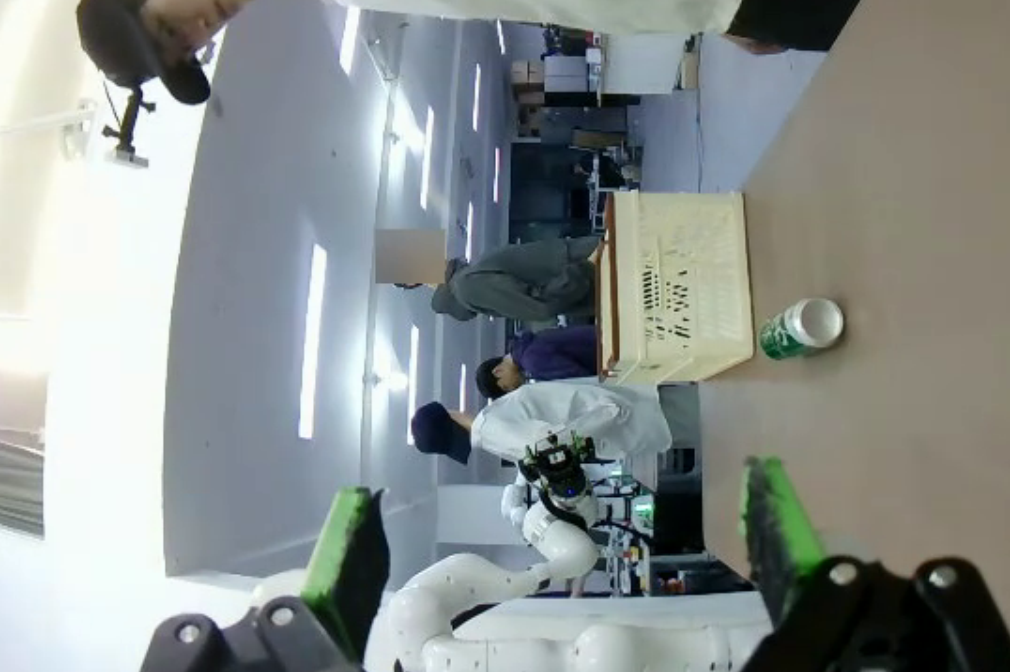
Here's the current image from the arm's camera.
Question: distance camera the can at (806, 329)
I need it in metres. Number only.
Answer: 0.627

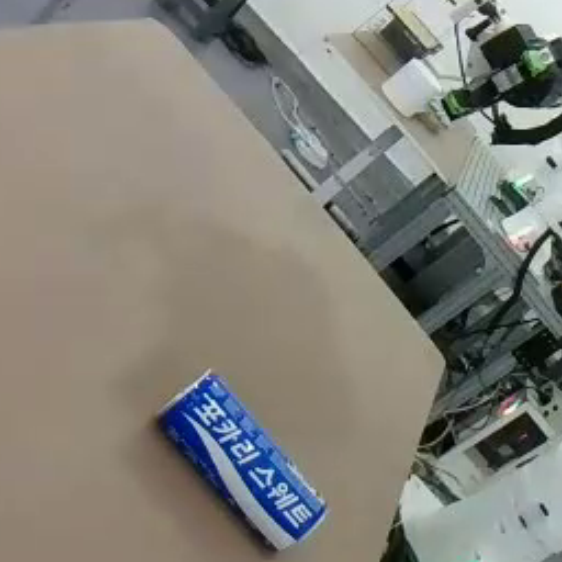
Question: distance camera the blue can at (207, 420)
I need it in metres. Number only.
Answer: 0.528

